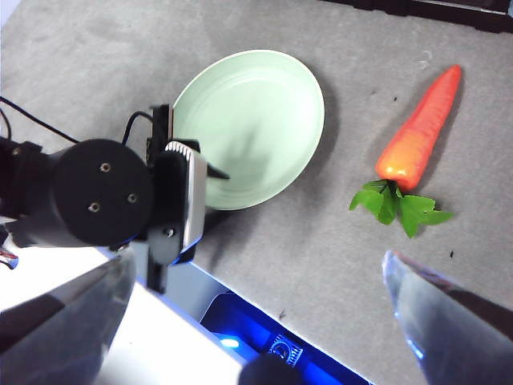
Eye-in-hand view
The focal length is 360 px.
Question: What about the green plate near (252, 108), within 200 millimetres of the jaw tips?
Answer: No

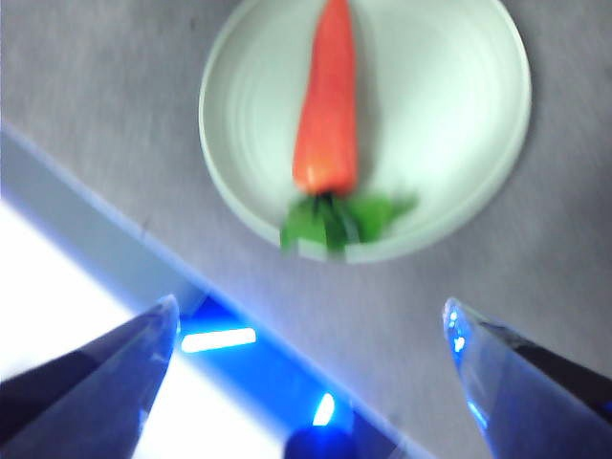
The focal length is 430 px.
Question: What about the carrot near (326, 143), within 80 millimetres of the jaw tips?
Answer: No

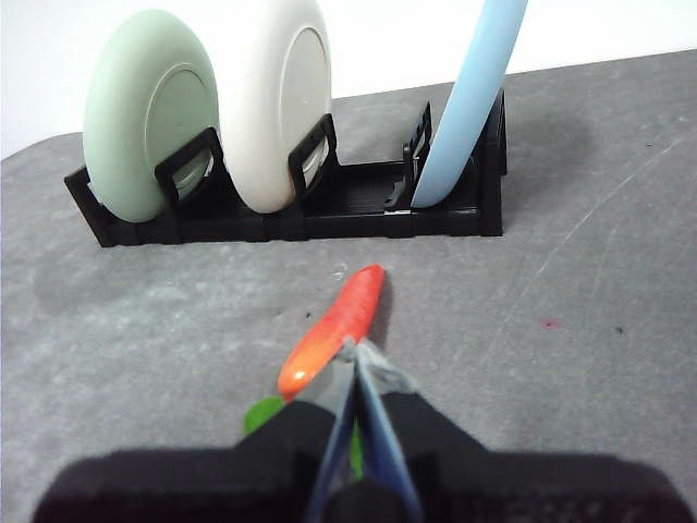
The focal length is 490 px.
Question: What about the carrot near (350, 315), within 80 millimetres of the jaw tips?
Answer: No

